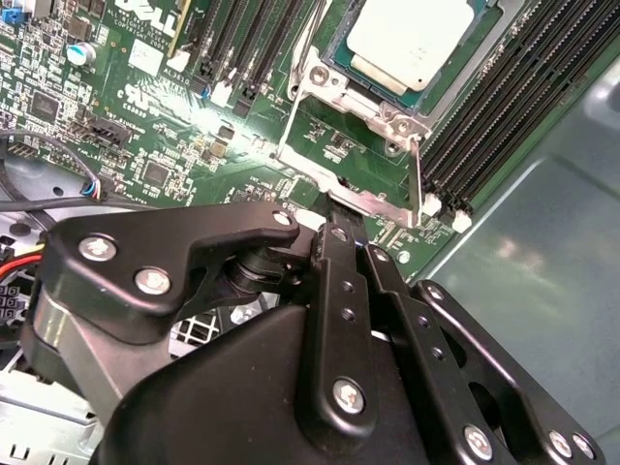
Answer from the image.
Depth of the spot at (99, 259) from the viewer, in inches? 2.7 in
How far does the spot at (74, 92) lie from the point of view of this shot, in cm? 18.0 cm
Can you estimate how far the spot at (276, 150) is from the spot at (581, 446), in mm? 149 mm
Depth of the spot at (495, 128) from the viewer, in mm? 188 mm
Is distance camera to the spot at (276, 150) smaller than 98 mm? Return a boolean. False
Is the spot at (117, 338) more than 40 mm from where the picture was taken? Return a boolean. True
